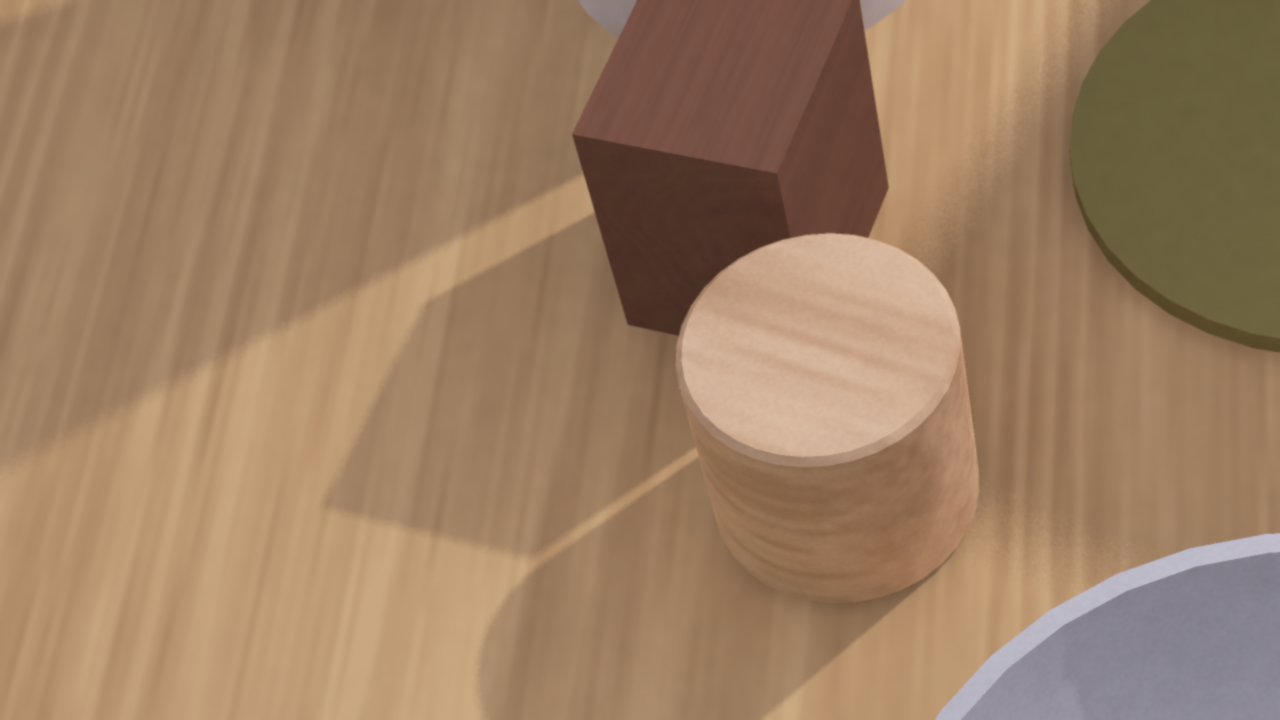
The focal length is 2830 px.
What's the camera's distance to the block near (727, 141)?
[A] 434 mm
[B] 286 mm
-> [A]
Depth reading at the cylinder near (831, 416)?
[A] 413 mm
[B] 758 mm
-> [A]
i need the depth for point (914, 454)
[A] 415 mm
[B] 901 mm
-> [A]
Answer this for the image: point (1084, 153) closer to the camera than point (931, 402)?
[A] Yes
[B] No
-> [B]
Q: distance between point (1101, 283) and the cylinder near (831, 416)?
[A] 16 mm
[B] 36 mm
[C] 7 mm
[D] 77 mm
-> [D]
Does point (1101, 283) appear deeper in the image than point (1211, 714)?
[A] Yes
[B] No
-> [A]
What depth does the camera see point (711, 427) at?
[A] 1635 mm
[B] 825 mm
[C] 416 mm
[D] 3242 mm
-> [C]
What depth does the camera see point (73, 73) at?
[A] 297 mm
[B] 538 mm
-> [B]
